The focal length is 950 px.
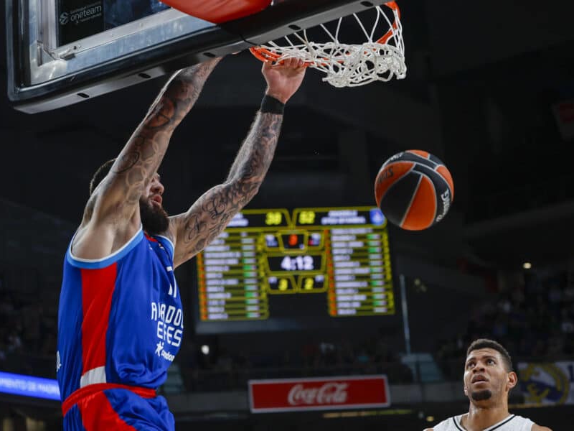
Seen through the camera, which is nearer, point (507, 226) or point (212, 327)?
point (212, 327)

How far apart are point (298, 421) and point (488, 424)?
1187 centimetres

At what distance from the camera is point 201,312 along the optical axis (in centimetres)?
1433

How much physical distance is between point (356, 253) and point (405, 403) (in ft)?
10.0

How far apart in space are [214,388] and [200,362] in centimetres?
242

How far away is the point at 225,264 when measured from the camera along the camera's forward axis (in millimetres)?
14245

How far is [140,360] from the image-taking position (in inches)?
119

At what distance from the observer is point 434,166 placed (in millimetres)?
5512

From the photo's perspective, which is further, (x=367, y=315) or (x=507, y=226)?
(x=507, y=226)

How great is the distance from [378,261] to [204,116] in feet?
15.4

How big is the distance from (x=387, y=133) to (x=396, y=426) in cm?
575

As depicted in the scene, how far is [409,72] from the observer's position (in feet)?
66.5

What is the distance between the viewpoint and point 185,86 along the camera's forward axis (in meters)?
3.19

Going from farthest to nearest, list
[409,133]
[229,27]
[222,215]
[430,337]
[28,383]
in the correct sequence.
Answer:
[430,337]
[409,133]
[28,383]
[222,215]
[229,27]

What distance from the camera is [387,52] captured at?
3.99 metres

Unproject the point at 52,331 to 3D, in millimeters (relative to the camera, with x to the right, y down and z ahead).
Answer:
(-3921, 1934, 15998)

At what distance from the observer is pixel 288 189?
772 inches

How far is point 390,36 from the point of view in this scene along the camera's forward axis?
3987 mm

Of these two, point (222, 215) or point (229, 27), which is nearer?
point (229, 27)

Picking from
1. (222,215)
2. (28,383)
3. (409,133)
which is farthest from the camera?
(409,133)

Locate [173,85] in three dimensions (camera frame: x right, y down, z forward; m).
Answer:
(-0.38, -0.44, 3.21)

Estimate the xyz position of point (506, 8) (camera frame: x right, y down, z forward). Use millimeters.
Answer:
(4289, -4051, 18543)

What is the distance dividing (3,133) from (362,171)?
22.9ft
